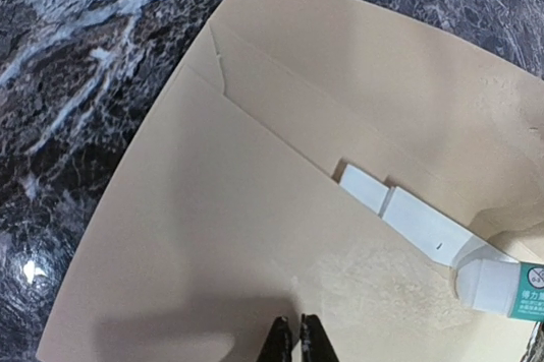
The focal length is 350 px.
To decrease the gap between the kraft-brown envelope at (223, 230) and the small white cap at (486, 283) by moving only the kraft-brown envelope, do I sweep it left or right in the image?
Right
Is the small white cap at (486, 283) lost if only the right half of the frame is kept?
No
